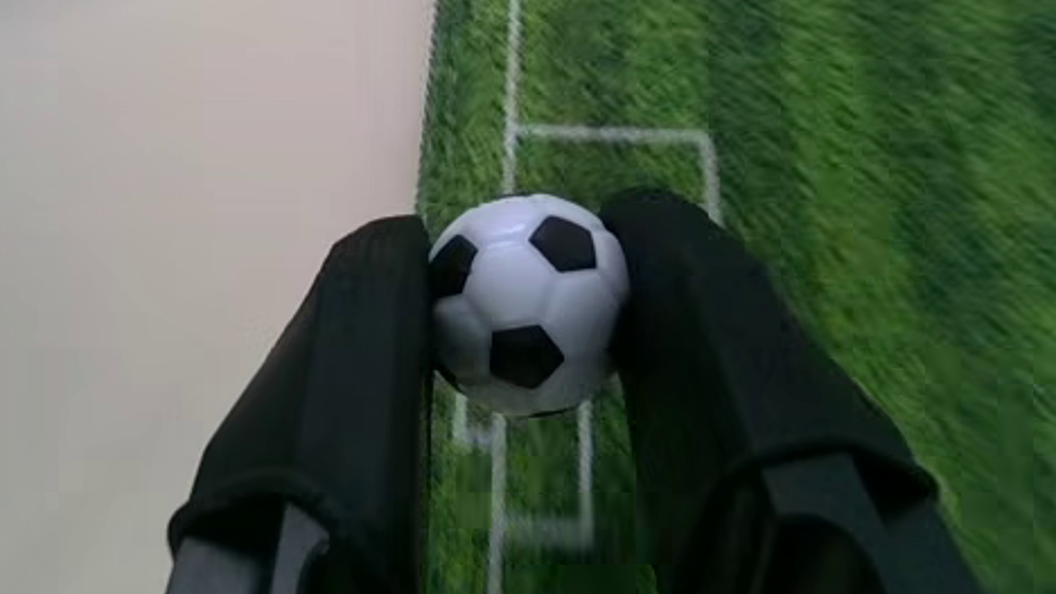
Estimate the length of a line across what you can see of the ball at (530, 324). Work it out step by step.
True size: about 2.1 cm
Endpoints: (530, 197), (530, 414)
Size in pixels = 414 - 197 = 217 px
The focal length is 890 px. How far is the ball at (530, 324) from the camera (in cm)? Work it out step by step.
Distance = focal length * true size / size in pixels = 890 * 2.1 / 217 = 8.6 cm
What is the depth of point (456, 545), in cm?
10.7
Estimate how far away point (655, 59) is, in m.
0.144
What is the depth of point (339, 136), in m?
0.139
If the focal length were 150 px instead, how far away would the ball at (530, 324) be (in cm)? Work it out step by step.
Distance = focal length * true size / size in pixels = 150 * 2.1 / 217 = 1.5 cm
